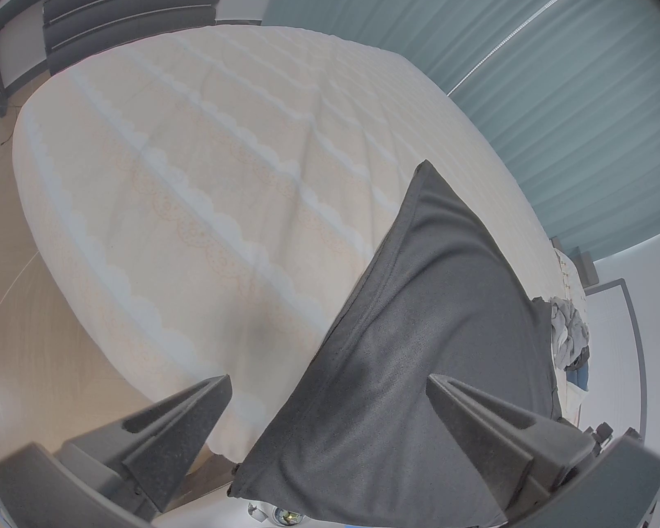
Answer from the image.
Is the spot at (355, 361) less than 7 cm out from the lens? No.
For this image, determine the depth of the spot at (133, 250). 10.6 cm.
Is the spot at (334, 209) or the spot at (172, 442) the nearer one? The spot at (172, 442).
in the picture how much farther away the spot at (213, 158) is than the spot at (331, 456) 3.8 cm.
